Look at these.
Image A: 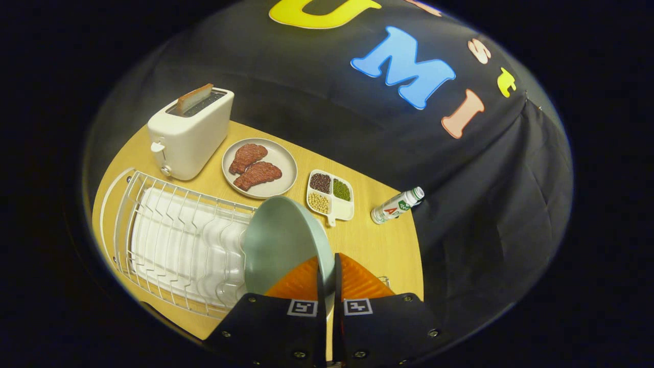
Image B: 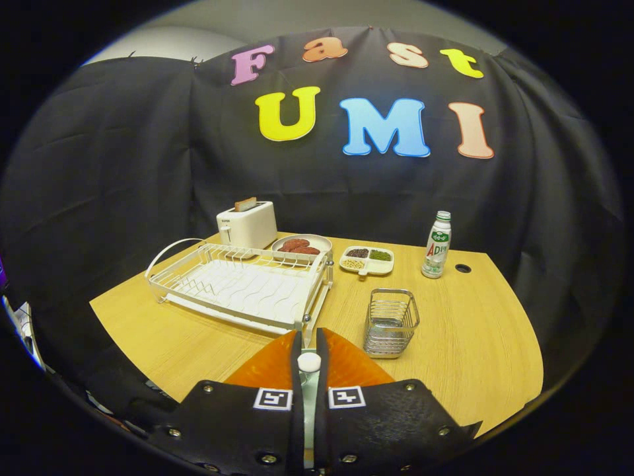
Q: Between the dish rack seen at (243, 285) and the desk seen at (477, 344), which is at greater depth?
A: The dish rack
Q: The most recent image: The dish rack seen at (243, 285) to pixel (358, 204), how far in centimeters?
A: 55.0 centimeters
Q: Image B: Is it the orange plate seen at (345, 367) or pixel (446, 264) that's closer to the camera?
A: The orange plate seen at (345, 367)
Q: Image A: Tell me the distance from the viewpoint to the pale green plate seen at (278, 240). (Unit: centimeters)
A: 20.4 centimeters
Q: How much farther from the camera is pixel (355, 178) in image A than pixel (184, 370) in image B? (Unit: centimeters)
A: 33.9 centimeters
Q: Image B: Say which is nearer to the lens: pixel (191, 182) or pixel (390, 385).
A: Pixel (390, 385)
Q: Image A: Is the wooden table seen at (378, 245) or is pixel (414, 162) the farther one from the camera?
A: Pixel (414, 162)
